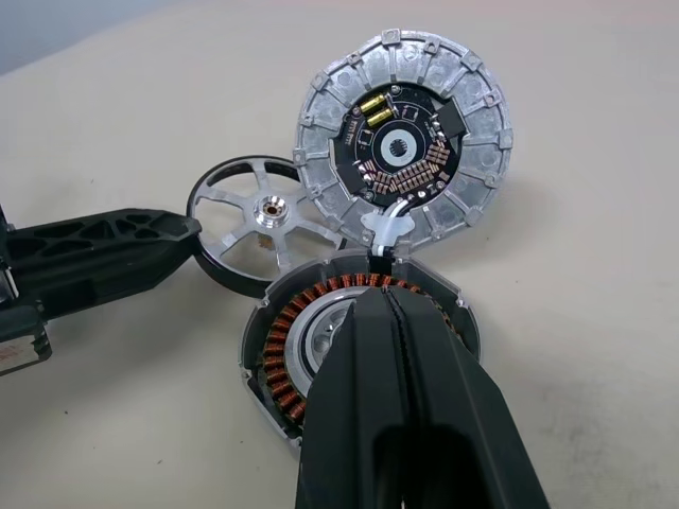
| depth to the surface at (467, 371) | 67 mm. |
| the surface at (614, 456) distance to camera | 146 mm. |
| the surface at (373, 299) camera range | 86 mm. |
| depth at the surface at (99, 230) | 172 mm. |
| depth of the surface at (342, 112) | 180 mm. |
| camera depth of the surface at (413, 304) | 82 mm. |
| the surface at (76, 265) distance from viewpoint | 155 mm. |
